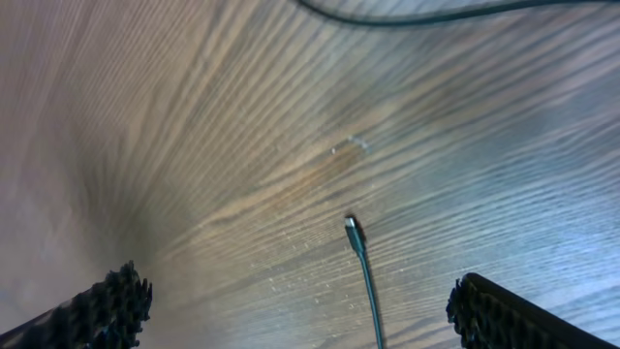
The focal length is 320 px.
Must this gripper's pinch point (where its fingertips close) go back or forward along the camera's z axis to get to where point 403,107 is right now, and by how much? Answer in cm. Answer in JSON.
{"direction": "forward", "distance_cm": 10.0}

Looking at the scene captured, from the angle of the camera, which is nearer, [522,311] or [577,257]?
[522,311]

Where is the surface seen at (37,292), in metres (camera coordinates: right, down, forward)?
(-0.514, 0.227, 0.594)

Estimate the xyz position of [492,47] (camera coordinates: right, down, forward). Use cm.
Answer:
(9.8, -6.6, 16.5)

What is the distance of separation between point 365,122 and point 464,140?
0.061 m

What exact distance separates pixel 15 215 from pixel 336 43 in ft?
1.961

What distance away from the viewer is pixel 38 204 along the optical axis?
452mm

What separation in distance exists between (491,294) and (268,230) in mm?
218

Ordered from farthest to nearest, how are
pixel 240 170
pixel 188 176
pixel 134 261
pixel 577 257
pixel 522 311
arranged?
pixel 134 261 → pixel 188 176 → pixel 240 170 → pixel 577 257 → pixel 522 311

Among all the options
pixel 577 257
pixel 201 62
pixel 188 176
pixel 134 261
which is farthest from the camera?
pixel 134 261

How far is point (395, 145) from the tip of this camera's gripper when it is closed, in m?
0.136

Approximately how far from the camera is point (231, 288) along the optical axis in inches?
13.29

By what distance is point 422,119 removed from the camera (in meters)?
0.193

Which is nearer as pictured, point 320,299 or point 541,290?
point 541,290

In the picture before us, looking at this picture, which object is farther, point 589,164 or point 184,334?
point 184,334

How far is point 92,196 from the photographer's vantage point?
383 millimetres

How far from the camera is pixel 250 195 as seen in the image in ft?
0.903

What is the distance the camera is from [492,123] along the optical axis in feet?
0.585

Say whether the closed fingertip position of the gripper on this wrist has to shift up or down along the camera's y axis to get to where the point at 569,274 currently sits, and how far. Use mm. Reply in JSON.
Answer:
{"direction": "down", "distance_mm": 28}

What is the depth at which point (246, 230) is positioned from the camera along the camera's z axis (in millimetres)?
293

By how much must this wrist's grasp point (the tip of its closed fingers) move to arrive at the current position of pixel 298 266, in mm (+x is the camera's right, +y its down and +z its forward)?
(-7, 49, 189)

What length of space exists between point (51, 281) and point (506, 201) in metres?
0.691

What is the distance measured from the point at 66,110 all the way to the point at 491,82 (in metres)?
0.401

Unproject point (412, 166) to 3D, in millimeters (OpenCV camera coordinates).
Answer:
(69, -5, 207)

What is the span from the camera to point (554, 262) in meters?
0.193

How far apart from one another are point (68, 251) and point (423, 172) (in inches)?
20.70

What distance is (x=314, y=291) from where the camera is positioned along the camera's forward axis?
28.8 cm
